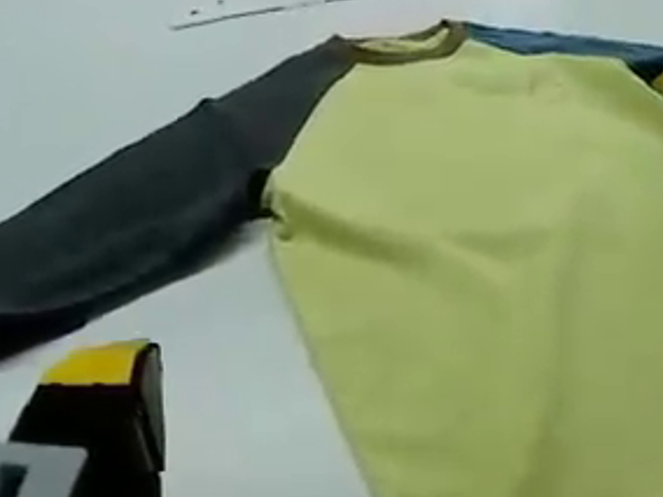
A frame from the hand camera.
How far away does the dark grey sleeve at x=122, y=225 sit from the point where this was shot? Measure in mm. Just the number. 286
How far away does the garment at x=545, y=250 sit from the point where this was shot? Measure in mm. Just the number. 260
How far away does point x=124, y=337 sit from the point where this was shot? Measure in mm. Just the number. 241
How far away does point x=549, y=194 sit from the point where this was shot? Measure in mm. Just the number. 288
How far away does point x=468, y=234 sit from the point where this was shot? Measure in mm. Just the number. 271
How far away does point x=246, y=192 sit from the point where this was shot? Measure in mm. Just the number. 295
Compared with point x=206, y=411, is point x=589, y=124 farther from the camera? Yes
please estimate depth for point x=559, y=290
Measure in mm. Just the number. 243
